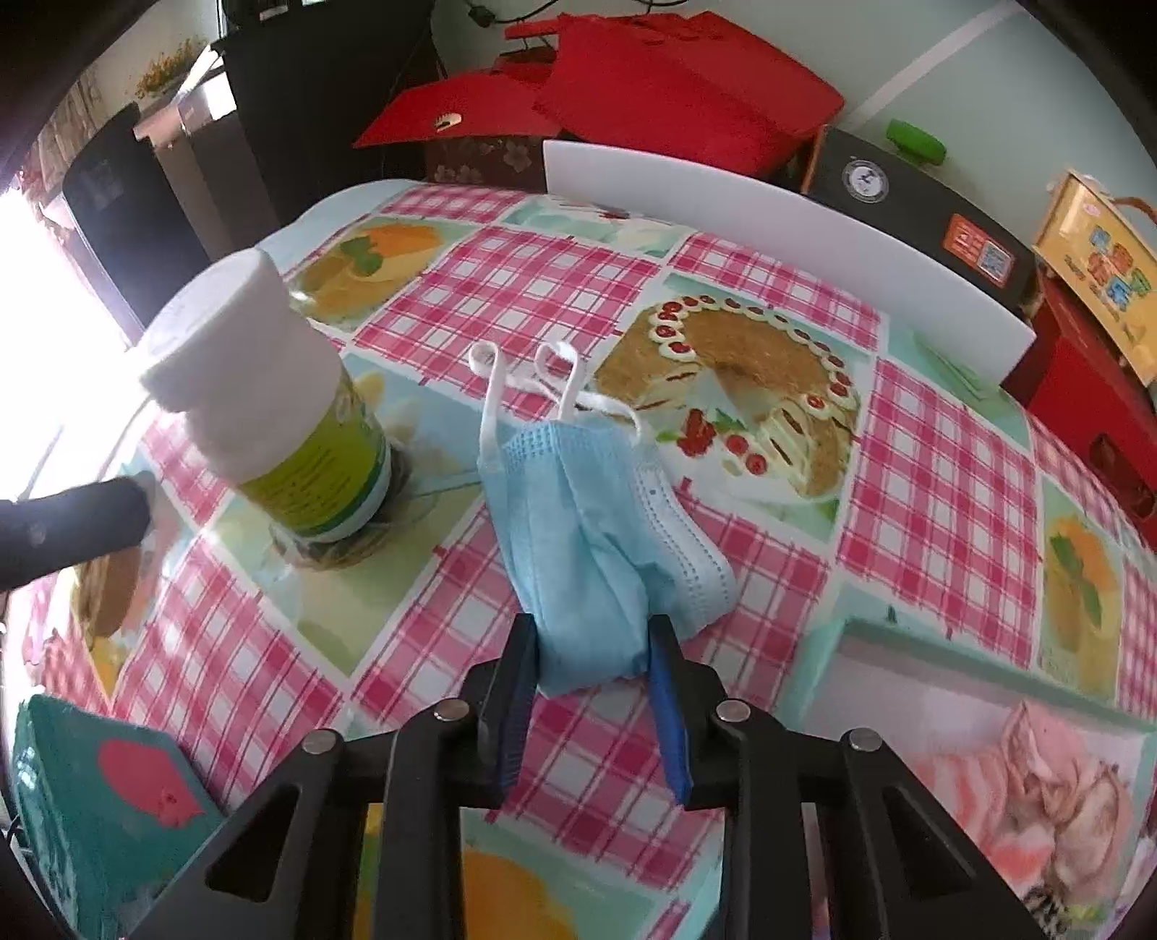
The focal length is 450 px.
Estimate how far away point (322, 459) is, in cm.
11.8
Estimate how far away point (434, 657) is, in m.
0.133
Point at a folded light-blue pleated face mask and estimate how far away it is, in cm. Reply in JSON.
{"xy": [586, 536], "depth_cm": 12.7}
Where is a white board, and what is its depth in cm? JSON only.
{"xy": [781, 231], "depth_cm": 24.0}
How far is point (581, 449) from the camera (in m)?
0.139
